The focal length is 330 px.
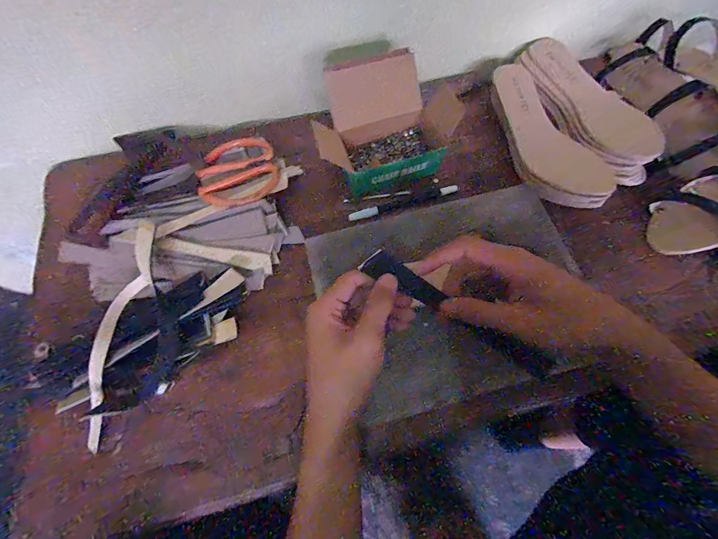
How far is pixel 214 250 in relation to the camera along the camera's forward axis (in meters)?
0.375

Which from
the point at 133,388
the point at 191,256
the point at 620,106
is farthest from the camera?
the point at 620,106

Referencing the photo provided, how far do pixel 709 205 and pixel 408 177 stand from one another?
1.106 feet

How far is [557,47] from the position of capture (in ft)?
1.476

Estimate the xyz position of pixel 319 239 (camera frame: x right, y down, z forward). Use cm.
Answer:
(-4.8, -3.6, 39.6)

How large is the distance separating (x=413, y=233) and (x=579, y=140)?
0.240 metres

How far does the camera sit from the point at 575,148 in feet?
1.366

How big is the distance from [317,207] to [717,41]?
53.2 centimetres

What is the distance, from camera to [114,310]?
331mm

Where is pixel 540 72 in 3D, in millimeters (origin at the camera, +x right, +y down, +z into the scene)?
(247, -268, 446)

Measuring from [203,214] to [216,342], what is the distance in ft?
0.500

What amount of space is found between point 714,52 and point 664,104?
3.98 inches

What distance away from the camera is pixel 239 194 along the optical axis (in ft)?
1.297

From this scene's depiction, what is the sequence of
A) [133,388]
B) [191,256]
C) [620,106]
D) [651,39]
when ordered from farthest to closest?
1. [651,39]
2. [620,106]
3. [191,256]
4. [133,388]

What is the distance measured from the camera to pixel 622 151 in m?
0.392

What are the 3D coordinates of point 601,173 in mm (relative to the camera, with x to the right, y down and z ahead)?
(300, -119, 406)

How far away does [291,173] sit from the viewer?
41.1 centimetres

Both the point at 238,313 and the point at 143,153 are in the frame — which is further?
the point at 143,153

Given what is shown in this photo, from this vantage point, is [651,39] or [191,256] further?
[651,39]

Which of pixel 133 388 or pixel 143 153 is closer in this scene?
pixel 133 388

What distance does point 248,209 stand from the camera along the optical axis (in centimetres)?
38.9

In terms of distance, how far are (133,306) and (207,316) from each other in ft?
0.236

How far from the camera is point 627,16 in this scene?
47.9cm
